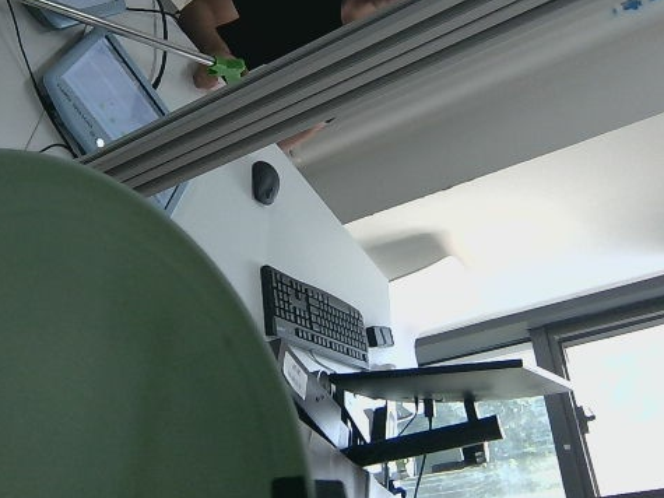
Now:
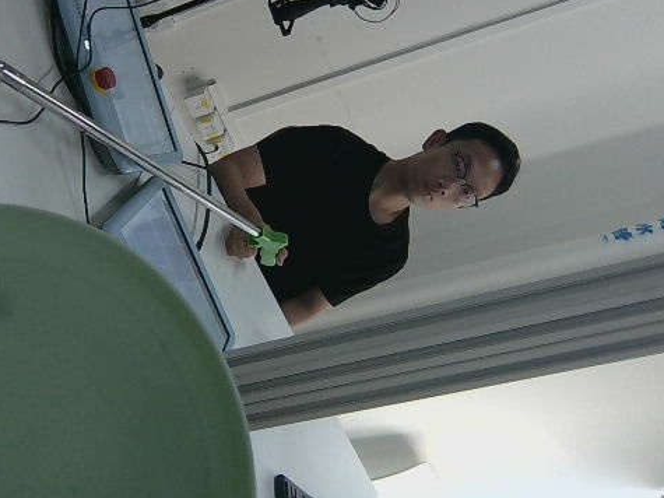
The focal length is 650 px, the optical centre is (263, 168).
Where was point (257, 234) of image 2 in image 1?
[212, 63]
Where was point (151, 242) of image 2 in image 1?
[100, 86]
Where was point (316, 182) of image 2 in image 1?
[286, 7]
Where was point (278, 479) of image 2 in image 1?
[264, 269]
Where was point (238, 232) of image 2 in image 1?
[201, 66]
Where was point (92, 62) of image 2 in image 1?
out of view
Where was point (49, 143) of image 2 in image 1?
out of view
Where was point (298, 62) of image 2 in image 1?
out of view
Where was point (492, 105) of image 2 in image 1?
out of view
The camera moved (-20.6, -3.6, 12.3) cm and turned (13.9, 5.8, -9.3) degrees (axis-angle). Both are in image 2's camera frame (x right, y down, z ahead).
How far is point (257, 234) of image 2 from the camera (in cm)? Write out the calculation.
Match in image 1: (212, 63)
Lens distortion: small
With the camera's turn undone = (212, 63) rotated by (-13.9, -5.8, 9.3) degrees = (151, 209)
Shift in x = 151 − 257 = -106 px
Pixels from centre = 151 − 263 = -112 px
Depth = (focal length × move right − pixels from centre × move ahead) / shift = (650 × (-20.6) − (-112) × 12.3) / (-106) = (-13390 − (-1377.6)) / (-106) = -12012.4 / (-106) = 113.3 cm
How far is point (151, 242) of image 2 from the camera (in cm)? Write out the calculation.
Match in image 1: (100, 86)
Lens distortion: small
With the camera's turn undone = (100, 86) rotated by (-13.9, -5.8, 9.3) degrees = (32, 212)
Shift in x = 32 − 151 = -119 px
Pixels from centre = 32 − 263 = -231 px
Depth = (focal length × move right − pixels from centre × move ahead) / shift = (650 × (-20.6) − (-231) × 12.3) / (-119) = (-13390 − (-2841.3)) / (-119) = -10548.7 / (-119) = 88.6 cm
